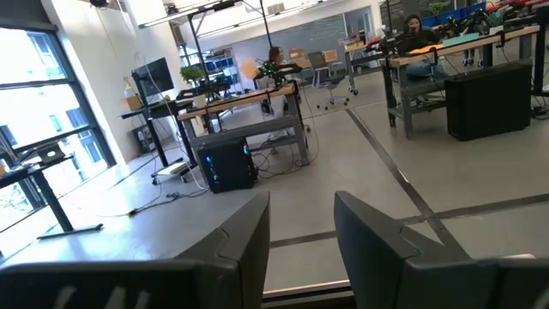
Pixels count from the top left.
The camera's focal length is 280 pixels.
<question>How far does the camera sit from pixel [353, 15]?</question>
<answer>459.7 cm</answer>
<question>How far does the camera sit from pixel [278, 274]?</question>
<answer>145.0 cm</answer>
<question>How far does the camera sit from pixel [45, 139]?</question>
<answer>381.8 cm</answer>
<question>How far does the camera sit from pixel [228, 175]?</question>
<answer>279.4 cm</answer>
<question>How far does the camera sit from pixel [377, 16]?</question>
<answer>451.9 cm</answer>
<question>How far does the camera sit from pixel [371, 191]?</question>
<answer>196.1 cm</answer>
